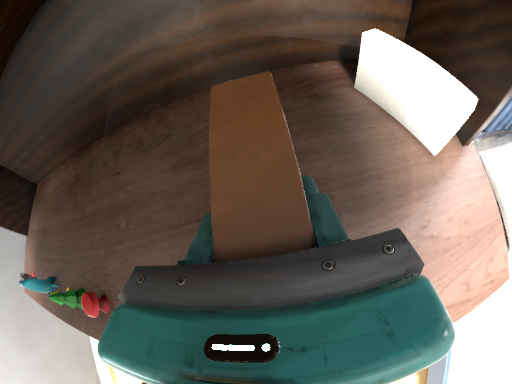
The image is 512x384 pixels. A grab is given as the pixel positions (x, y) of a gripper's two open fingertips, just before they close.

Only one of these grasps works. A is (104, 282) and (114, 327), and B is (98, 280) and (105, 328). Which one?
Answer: B

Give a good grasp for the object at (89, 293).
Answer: [[91, 281], [110, 327]]

